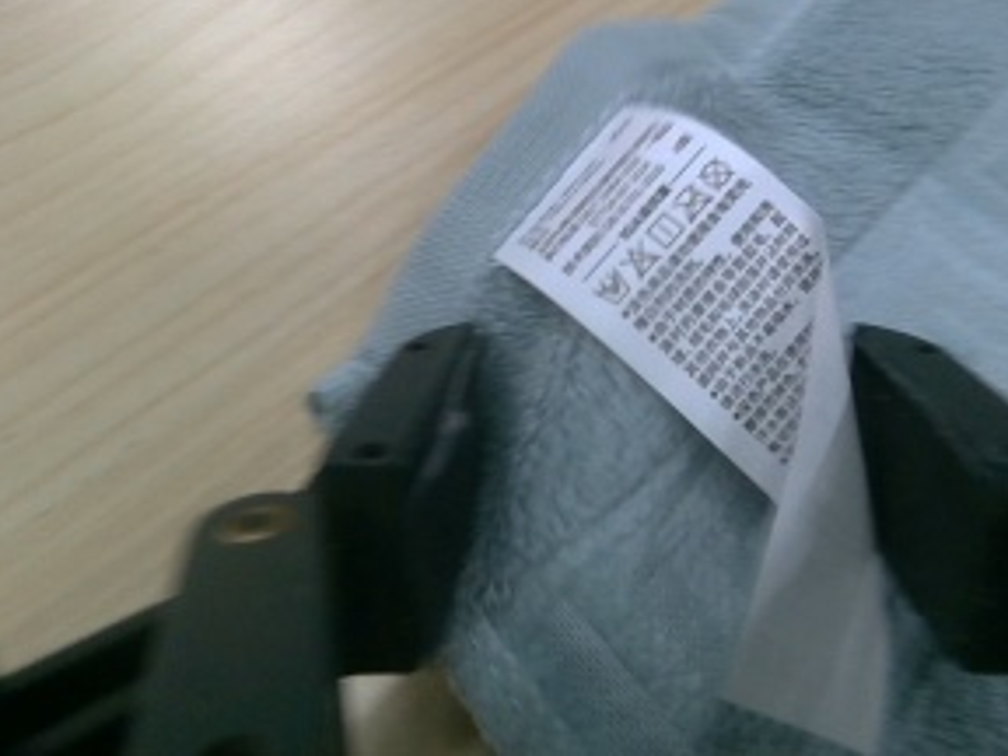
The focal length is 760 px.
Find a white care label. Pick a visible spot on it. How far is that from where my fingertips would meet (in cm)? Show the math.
Where the fingertips would meet: at (656, 386), depth ≈ 11.4 cm
White care label: at (684, 292), depth ≈ 10.3 cm
Forward = object depth - fingertip depth = 10.3 - 11.4 = -1.1 cm
Right of the fingertips ≈ 0.3 cm
Down from the fingertips ≈ -1.3 cm
Total distance = √(forward² + right² + down²) = √((-1.1)² + 0.3² + (-1.3)²) = 1.7 cm
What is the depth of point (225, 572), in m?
0.06
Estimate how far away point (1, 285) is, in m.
0.13
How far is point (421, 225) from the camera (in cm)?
12.6
